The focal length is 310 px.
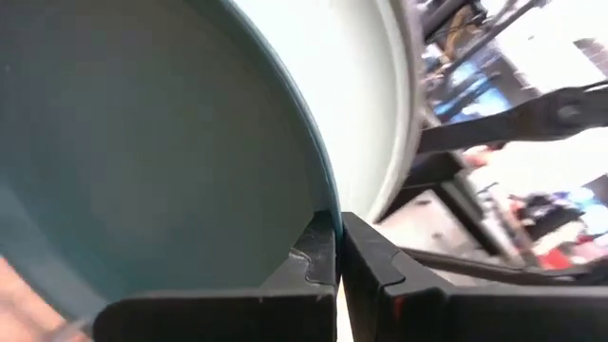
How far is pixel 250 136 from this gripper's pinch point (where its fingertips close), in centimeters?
4.7

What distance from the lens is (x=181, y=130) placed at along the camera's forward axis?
0.128 m

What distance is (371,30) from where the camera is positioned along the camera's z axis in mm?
168

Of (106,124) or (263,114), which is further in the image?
(106,124)

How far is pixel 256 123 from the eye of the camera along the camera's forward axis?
115mm

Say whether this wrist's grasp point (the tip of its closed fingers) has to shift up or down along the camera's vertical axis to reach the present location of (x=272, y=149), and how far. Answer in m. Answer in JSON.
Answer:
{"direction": "up", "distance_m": 0.028}

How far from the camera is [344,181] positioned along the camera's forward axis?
194 millimetres

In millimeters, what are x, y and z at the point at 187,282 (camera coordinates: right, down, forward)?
(-60, 55, 155)

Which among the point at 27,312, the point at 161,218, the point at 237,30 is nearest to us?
the point at 237,30

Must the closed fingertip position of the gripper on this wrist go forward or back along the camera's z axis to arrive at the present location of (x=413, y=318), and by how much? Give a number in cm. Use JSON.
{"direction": "back", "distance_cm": 6.3}

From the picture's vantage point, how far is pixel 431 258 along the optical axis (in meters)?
0.494

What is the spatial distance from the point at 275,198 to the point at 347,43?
10.1cm

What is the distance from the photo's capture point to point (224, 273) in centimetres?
14.6

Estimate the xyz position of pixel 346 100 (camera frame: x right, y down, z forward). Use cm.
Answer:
(2.3, -4.3, 17.9)

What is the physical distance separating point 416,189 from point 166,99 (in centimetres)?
99.2

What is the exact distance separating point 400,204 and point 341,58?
0.960 metres

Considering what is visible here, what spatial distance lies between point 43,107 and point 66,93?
0.051 ft

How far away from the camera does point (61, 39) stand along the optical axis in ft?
0.394

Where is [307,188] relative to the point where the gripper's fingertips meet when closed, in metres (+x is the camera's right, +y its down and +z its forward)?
(-0.010, -0.014, 0.008)

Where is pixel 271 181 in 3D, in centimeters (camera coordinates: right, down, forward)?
(-1.4, 0.3, 12.3)

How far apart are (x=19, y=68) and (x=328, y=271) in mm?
153

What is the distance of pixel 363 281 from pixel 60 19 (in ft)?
0.467

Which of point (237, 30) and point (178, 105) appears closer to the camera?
point (237, 30)

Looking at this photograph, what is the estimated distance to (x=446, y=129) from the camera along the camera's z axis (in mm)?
434

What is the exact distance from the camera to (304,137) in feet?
0.330

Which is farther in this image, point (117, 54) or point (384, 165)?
point (384, 165)

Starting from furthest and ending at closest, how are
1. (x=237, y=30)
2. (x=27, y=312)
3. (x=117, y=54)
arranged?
(x=27, y=312), (x=117, y=54), (x=237, y=30)
